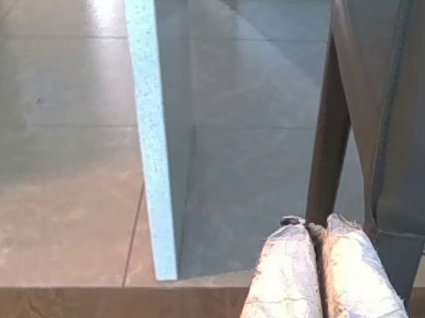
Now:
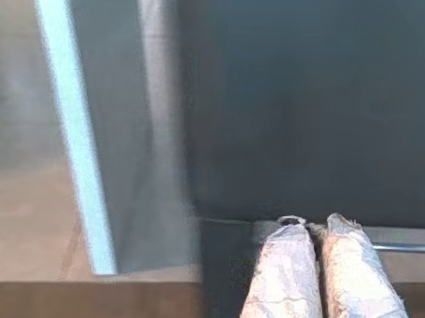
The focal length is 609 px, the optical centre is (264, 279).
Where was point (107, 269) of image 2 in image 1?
[170, 274]
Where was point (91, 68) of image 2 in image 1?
[167, 73]
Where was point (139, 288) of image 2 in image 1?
[203, 294]
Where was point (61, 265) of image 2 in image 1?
[121, 270]
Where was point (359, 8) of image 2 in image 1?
out of view
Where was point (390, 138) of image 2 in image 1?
out of view
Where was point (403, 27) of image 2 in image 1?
out of view
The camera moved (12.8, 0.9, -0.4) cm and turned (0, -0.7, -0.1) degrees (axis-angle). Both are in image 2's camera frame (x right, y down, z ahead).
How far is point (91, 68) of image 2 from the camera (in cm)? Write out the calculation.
Same point in image 1: (167, 73)
Lens distortion: small
Without the rotation = (167, 73) rotated by (0, 0.7, 0.1) degrees = (175, 73)
Shift in x = 175 - 91 = 84 px
Pixels from centre = 175 - 264 = -89 px
Depth = (focal length * move right - pixels from centre * move ahead) / shift = (609 * 12.8 - (-89) * (-0.4)) / 84 = (7795.2 - 35.6) / 84 = 7759.6 / 84 = 92.4 cm
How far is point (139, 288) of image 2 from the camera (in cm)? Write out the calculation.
Same point in image 1: (203, 294)
Lens distortion: small
Without the rotation = (203, 294) rotated by (0, 0.7, 0.1) degrees = (210, 294)
Shift in x = 210 - 139 = 71 px
Pixels from centre = 210 - 264 = -54 px
Depth = (focal length * move right - pixels from centre * move ahead) / shift = (609 * 12.8 - (-54) * (-0.4)) / 71 = (7795.2 - 21.6) / 71 = 7773.6 / 71 = 109.5 cm
